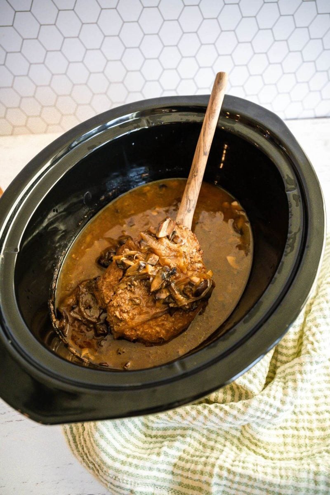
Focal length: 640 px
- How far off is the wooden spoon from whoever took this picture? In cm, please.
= 69.5
